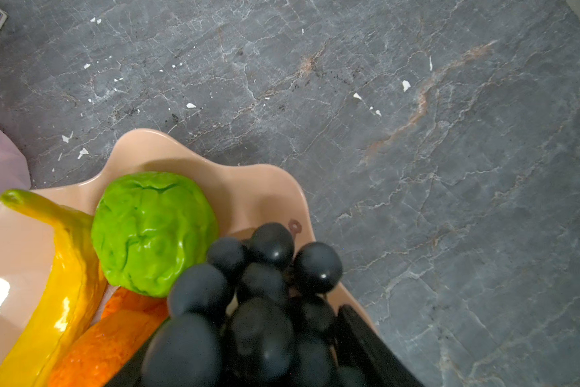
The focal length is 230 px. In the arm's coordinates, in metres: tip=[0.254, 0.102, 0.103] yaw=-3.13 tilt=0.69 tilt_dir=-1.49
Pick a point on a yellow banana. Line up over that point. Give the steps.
Yellow banana: at (63, 314)
Where the gripper would land: (270, 277)
Offset right in the image ≈ -0.124 m
Offset up in the image ≈ -0.013 m
Image right, in the arm's axes = (cos(yaw), sin(yaw)) = (cos(-3.13), sin(-3.13)) = (-1.000, -0.012)
Image up, in the arm's axes = (-sin(yaw), cos(yaw)) = (0.012, -1.000)
Move = offset right · image right + offset up · image up = -0.124 · (-1.000, -0.012) + (-0.013) · (0.012, -1.000) = (0.124, 0.014) m
Goal = tip + move = (0.254, 0.102) + (0.124, 0.014) = (0.378, 0.116) m
Length of the move = √(0.124² + 0.014²) = 0.125 m
Lined up before moving (within 0.02 m)? 0.125 ≥ 0.02, so no
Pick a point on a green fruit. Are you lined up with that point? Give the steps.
Green fruit: at (155, 229)
Where the gripper would land: (270, 277)
Offset right in the image ≈ -0.054 m
Offset up in the image ≈ 0.034 m
Image right, in the arm's axes = (cos(yaw), sin(yaw)) = (cos(-3.13), sin(-3.13)) = (-1.000, -0.012)
Image up, in the arm's axes = (-sin(yaw), cos(yaw)) = (0.012, -1.000)
Move = offset right · image right + offset up · image up = -0.054 · (-1.000, -0.012) + 0.034 · (0.012, -1.000) = (0.054, -0.033) m
Goal = tip + move = (0.254, 0.102) + (0.054, -0.033) = (0.308, 0.069) m
Length of the move = √(0.054² + (-0.033)²) = 0.063 m
Lined up (within 0.02 m)? 0.063 ≥ 0.02, so no
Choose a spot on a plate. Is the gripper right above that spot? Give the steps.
Plate: at (253, 195)
Where the gripper would land: (270, 277)
Offset right in the image ≈ -0.008 m
Offset up in the image ≈ 0.055 m
Image right, in the arm's axes = (cos(yaw), sin(yaw)) = (cos(-3.13), sin(-3.13)) = (-1.000, -0.012)
Image up, in the arm's axes = (-sin(yaw), cos(yaw)) = (0.012, -1.000)
Move = offset right · image right + offset up · image up = -0.008 · (-1.000, -0.012) + 0.055 · (0.012, -1.000) = (0.009, -0.055) m
Goal = tip + move = (0.254, 0.102) + (0.009, -0.055) = (0.263, 0.047) m
Length of the move = √(0.009² + (-0.055)²) = 0.056 m
Lined up (within 0.02 m)? 0.056 ≥ 0.02, so no
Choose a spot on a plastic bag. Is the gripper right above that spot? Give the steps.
Plastic bag: at (4, 160)
Where the gripper would land: (270, 277)
Offset right in the image ≈ -0.252 m
Offset up in the image ≈ 0.100 m
Image right, in the arm's axes = (cos(yaw), sin(yaw)) = (cos(-3.13), sin(-3.13)) = (-1.000, -0.012)
Image up, in the arm's axes = (-sin(yaw), cos(yaw)) = (0.012, -1.000)
Move = offset right · image right + offset up · image up = -0.252 · (-1.000, -0.012) + 0.100 · (0.012, -1.000) = (0.253, -0.097) m
Goal = tip + move = (0.254, 0.102) + (0.253, -0.097) = (0.507, 0.005) m
Length of the move = √(0.253² + (-0.097)²) = 0.271 m
Lined up (within 0.02 m)? 0.271 ≥ 0.02, so no
